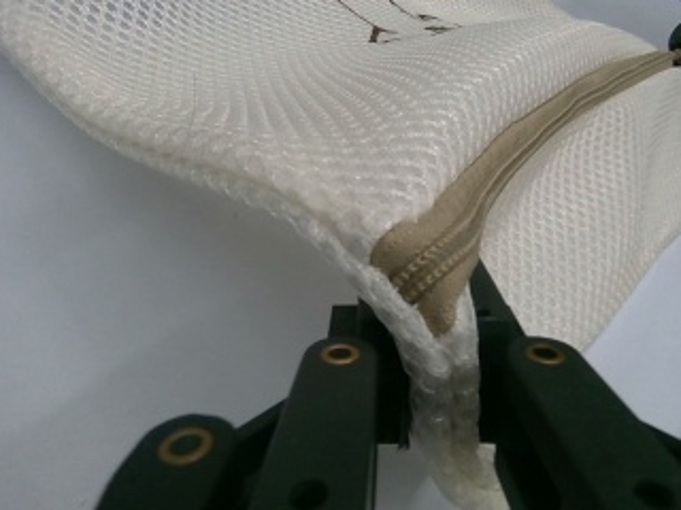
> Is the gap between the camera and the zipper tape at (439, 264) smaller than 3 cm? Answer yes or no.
no
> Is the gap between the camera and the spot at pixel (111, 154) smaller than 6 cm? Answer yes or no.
no
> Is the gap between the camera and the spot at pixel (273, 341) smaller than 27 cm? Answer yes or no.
yes
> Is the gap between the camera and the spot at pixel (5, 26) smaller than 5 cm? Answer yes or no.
no
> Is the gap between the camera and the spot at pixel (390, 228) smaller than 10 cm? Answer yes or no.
yes
